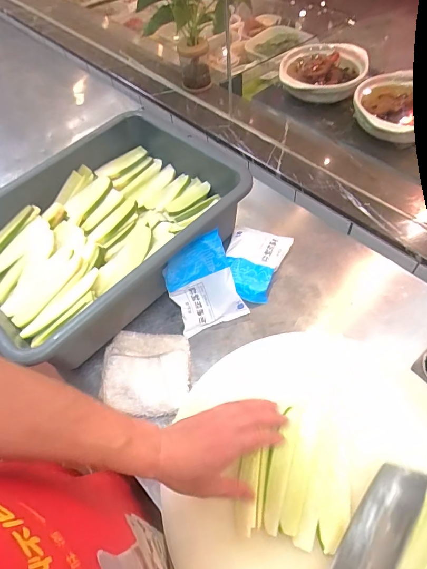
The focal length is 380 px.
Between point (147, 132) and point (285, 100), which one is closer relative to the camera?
point (147, 132)

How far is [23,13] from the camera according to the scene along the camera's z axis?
1623 mm

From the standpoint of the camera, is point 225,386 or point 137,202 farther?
point 137,202

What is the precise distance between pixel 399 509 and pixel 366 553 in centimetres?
5.7

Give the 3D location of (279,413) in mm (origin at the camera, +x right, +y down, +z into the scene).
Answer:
(82, 162, 472)

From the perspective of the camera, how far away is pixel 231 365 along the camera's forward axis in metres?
0.60

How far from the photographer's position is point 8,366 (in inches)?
13.78

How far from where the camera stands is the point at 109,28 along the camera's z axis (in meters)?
2.02

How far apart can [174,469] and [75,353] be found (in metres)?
0.28

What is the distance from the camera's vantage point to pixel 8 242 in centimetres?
73.3

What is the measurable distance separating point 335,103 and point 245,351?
2.797 ft

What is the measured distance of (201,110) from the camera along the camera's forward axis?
3.635 feet

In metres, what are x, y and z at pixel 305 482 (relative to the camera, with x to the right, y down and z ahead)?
(0.121, 0.261, 0.494)

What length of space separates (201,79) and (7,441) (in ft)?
3.61

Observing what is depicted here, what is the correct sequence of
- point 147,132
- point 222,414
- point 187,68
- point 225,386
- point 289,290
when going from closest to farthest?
point 222,414
point 225,386
point 289,290
point 147,132
point 187,68

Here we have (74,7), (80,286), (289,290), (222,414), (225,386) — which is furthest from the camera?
(74,7)

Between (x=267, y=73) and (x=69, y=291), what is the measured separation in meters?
1.19

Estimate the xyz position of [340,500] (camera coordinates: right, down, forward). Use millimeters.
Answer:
(167, 283, 491)

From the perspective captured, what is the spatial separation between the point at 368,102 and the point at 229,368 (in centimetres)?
86.0

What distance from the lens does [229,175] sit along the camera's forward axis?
0.77m

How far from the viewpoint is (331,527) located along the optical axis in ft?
1.55

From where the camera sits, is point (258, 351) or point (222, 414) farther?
point (258, 351)

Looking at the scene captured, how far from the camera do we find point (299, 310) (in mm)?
700
